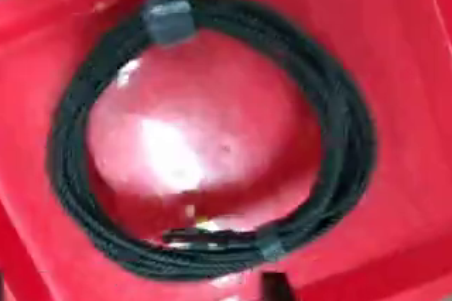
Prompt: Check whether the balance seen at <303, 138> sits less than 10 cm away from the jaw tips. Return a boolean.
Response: I can't tell, because I don't see any balance.

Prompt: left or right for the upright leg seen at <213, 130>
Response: I'd need a view that shows the upright leg, and this one doesn't.

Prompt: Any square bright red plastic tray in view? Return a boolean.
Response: True

